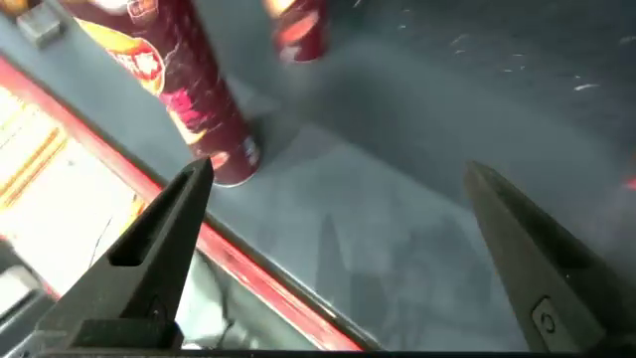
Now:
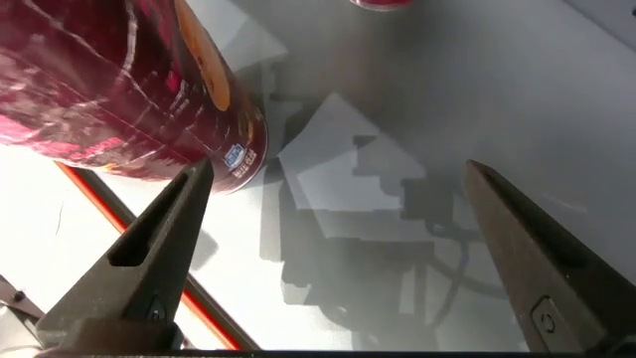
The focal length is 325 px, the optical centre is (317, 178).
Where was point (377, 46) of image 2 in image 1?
[311, 84]
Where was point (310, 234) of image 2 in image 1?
[277, 185]
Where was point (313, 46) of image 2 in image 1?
[273, 89]
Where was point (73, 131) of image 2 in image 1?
[164, 86]
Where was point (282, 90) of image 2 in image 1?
[256, 114]
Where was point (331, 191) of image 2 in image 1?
[288, 161]
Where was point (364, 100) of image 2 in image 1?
[305, 113]
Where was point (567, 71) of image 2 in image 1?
[424, 82]
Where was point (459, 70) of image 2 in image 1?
[360, 90]
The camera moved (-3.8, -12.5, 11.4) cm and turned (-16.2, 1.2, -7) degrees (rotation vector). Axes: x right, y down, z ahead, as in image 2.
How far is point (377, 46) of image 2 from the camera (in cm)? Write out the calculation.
In image 1: (311, 84)
Lens distortion: small
Corrected for the turn = (311, 84) rotated by (16.2, -1.2, 7) degrees = (322, -28)
Parallax in y = -28 - 46 = -74 px
Pixels from centre = -28 - 178 = -206 px
Depth = (focal length · move down - pixels from centre · move ahead) / parallax = (325 · (-12.5) - (-206) · 11.4) / (-74) = (-4062.5 - (-2348.4)) / (-74) = -1714.1 / (-74) = 23.2 cm
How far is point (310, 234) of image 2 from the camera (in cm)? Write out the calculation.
In image 1: (277, 185)
Lens distortion: small
Corrected for the turn = (277, 185) rotated by (16.2, -1.2, 7) degrees = (274, 86)
Parallax in y = 86 - 234 = -148 px
Pixels from centre = 86 - 178 = -92 px
Depth = (focal length · move down - pixels from centre · move ahead) / parallax = (325 · (-12.5) - (-92) · 11.4) / (-148) = (-4062.5 - (-1048.8)) / (-148) = -3013.7 / (-148) = 20.4 cm
